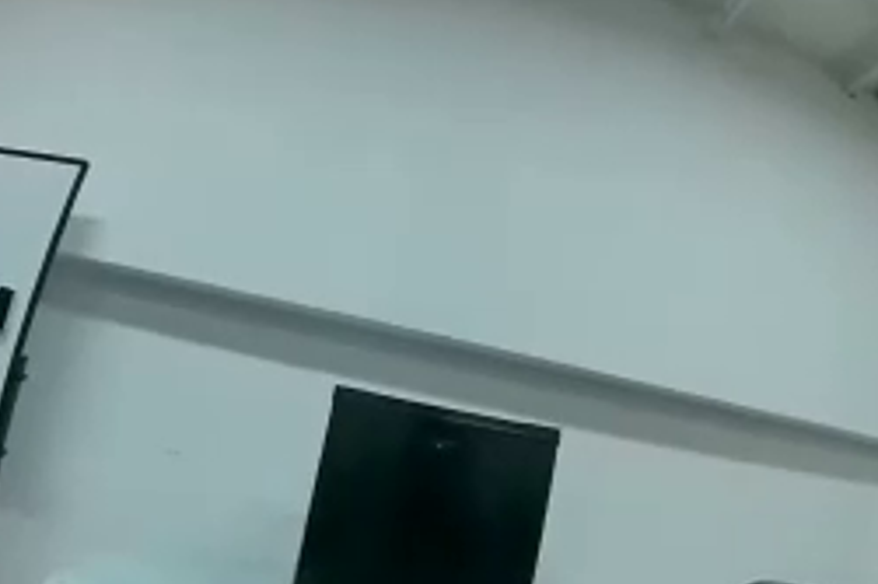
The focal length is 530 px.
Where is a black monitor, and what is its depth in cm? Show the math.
Position in the image: (428, 519)
Opposite edges: (308, 501), (537, 548)
Size in pixels = √((537 − 308)² + (548 − 501)²) = 234 px
Actual size ≈ 39.6 cm
Depth = focal length × actual size / size in pixels = 530 × 39.6 / 234 = 89.7 cm
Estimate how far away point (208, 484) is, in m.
1.461
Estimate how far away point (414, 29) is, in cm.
162.0
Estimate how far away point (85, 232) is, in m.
1.430
